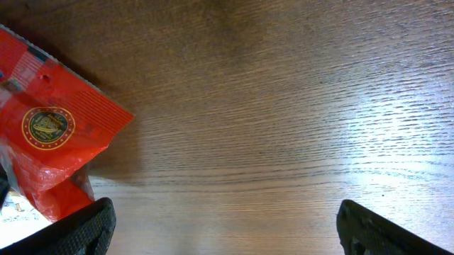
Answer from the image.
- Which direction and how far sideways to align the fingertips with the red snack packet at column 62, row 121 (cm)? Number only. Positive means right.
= -10.7
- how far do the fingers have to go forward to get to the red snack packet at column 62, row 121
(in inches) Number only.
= 2.6
